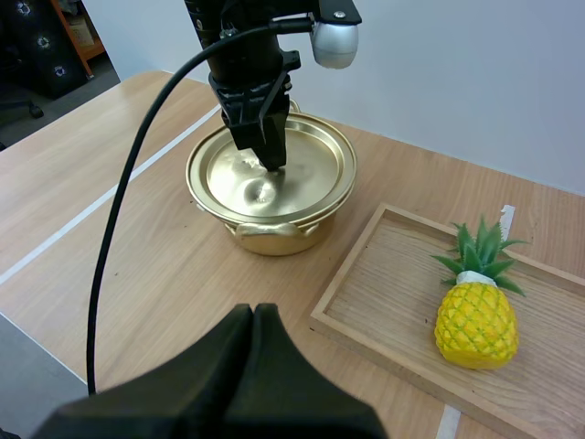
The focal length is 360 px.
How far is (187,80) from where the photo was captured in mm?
645

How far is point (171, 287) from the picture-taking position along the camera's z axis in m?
0.36

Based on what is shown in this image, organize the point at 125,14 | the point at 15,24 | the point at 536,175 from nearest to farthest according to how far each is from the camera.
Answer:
1. the point at 536,175
2. the point at 125,14
3. the point at 15,24

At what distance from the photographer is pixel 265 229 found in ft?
0.94

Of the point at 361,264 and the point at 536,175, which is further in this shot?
the point at 536,175

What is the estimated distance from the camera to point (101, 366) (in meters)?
0.31

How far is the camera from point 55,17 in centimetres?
191.7

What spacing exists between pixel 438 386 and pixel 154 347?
0.24m

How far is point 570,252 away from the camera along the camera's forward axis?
371 millimetres

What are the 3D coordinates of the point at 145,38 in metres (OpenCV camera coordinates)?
(-0.269, -0.333, 0.634)

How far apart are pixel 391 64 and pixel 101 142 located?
432 mm

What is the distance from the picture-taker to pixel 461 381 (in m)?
0.28

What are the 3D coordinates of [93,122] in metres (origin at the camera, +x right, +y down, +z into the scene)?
(-0.326, -0.164, 0.570)

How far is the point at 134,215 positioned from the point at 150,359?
7.43 inches

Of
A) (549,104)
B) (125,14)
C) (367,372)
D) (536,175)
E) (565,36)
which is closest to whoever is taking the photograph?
(367,372)

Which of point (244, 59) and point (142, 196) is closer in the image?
point (244, 59)

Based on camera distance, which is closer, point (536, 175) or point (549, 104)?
point (549, 104)

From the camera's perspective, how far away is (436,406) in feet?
0.92

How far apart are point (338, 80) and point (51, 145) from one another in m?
0.44

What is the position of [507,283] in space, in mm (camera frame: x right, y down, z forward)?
(182, 52, 301)

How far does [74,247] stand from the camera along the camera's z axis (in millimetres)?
402

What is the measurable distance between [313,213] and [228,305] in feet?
0.41

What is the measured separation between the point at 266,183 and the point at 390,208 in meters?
0.14
